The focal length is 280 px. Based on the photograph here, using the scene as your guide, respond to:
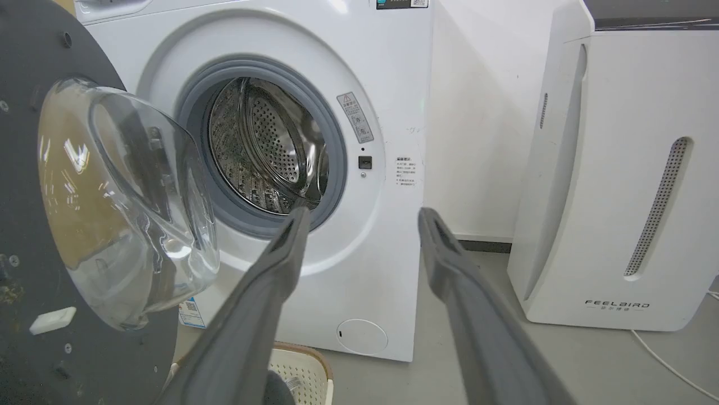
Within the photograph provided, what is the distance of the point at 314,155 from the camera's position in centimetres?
86.7

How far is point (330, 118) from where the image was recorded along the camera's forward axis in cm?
44.1

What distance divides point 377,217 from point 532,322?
57.1cm

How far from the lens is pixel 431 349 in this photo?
2.188 ft

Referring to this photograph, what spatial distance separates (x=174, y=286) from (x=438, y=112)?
2.616 ft

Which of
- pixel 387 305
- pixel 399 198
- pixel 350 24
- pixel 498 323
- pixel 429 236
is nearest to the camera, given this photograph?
pixel 498 323

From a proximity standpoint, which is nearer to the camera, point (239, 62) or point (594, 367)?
point (239, 62)

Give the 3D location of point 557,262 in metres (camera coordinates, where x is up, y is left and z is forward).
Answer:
(-0.142, -0.446, 0.612)

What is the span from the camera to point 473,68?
787mm

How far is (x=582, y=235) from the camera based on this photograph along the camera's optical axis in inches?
22.46

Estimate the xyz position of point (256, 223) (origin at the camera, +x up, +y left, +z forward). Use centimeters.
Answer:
(-4.9, 21.1, 57.1)

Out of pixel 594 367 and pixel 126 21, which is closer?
pixel 126 21

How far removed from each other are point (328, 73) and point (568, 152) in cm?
49.3

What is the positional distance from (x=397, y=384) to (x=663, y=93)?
73.6cm

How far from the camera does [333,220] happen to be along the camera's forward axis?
516 mm

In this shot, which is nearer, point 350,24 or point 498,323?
point 498,323

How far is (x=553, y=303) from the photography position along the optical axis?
666 mm

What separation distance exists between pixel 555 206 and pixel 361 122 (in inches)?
18.86

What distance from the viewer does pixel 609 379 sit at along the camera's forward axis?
564 millimetres

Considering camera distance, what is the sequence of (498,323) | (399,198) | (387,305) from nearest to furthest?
(498,323)
(399,198)
(387,305)

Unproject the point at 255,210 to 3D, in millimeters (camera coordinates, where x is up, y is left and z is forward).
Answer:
(-24, 231, 620)

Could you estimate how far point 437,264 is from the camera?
86 mm

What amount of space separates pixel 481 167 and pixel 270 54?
715 millimetres
